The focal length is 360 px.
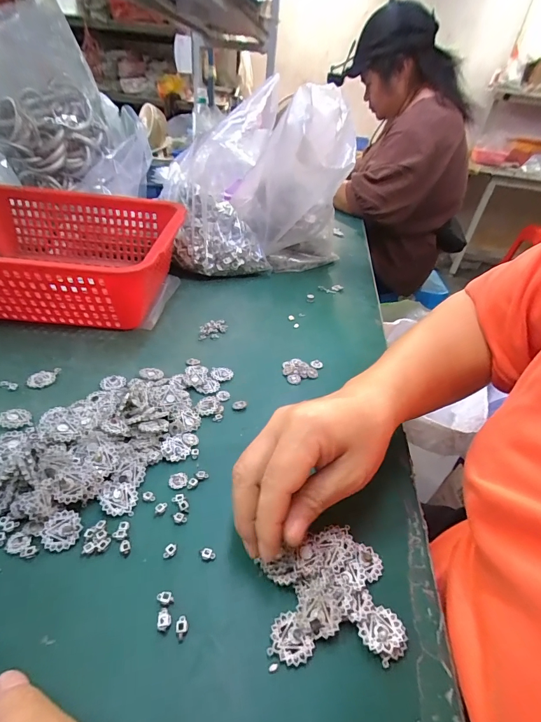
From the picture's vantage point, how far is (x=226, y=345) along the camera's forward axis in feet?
1.412

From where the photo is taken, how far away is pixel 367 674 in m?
0.187

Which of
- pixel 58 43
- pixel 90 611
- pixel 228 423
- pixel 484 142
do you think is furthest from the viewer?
pixel 484 142

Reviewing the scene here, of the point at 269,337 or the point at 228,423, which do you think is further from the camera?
the point at 269,337

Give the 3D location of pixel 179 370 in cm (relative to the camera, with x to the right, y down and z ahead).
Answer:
(-9.6, 1.0, 37.9)

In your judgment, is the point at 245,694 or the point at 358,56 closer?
the point at 245,694

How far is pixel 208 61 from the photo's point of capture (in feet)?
5.125

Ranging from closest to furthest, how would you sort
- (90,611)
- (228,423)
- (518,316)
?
1. (90,611)
2. (518,316)
3. (228,423)

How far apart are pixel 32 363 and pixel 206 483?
235mm

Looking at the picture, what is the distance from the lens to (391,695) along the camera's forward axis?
18.2 cm

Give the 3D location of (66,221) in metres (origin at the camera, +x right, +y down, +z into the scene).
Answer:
(-0.309, -0.212, 0.542)

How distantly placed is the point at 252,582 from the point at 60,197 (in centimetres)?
56.3

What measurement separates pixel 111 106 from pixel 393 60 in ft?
2.661

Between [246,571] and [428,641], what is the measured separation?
11.0 centimetres

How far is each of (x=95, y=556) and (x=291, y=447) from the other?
0.142m

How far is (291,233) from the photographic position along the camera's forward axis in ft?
1.910

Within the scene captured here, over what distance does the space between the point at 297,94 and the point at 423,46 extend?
1.921 feet

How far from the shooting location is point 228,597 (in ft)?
0.694

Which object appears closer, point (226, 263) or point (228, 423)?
point (228, 423)

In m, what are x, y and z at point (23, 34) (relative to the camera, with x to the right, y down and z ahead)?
(-0.353, -0.468, 0.512)

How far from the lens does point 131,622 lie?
0.644 feet

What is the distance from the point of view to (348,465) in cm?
21.5

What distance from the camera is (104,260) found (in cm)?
56.6
